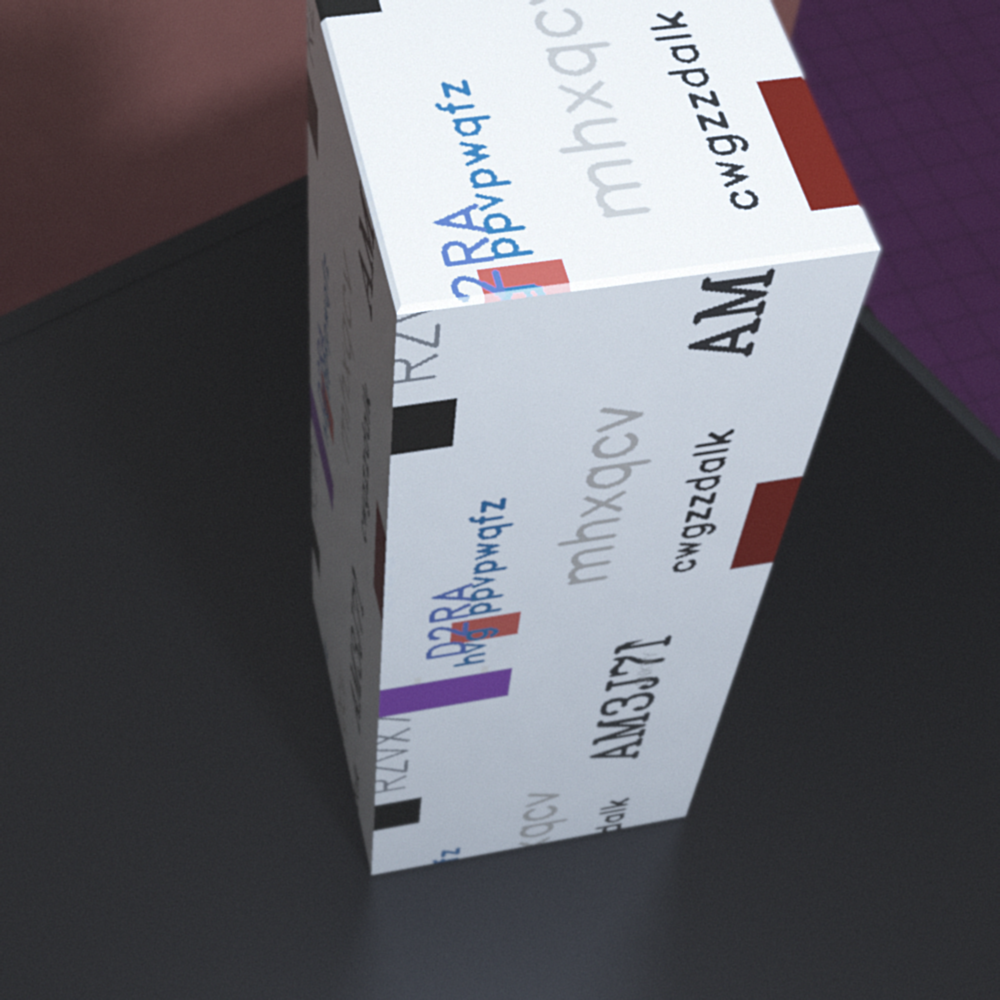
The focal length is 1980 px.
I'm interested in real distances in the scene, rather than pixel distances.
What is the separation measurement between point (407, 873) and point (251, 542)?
0.304 feet

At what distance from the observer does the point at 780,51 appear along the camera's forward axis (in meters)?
0.307

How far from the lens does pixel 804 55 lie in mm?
2275

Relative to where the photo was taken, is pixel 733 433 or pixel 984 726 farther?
pixel 984 726

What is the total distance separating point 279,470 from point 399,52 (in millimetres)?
200

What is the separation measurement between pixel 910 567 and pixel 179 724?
0.591 ft

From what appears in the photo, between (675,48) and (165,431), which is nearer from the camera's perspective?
(675,48)

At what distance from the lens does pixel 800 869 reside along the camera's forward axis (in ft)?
1.436

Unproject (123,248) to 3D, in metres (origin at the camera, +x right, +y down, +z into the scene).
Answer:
(-0.175, -0.117, 0.920)

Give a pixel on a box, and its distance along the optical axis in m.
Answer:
(556, 394), 0.297 m

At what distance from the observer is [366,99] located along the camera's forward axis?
0.295m

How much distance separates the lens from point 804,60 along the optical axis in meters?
2.270

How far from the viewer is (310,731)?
0.448m

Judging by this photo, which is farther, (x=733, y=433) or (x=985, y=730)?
(x=985, y=730)

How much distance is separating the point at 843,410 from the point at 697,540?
7.06 inches

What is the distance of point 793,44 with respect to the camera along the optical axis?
2.284 m

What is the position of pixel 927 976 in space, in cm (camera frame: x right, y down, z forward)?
(9.2, 10.2, 42.6)

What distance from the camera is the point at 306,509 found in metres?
0.482
